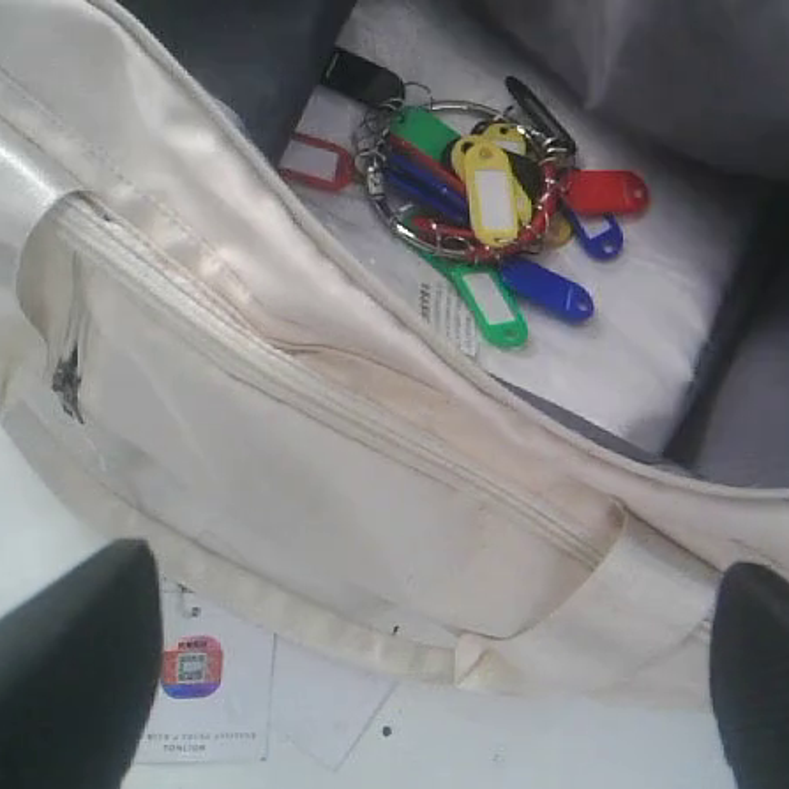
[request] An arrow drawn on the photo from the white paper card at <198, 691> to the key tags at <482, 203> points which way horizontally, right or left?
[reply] right
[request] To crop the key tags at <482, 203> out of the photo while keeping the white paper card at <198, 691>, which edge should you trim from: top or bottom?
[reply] top
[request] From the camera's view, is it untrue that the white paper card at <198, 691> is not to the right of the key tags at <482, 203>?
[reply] no
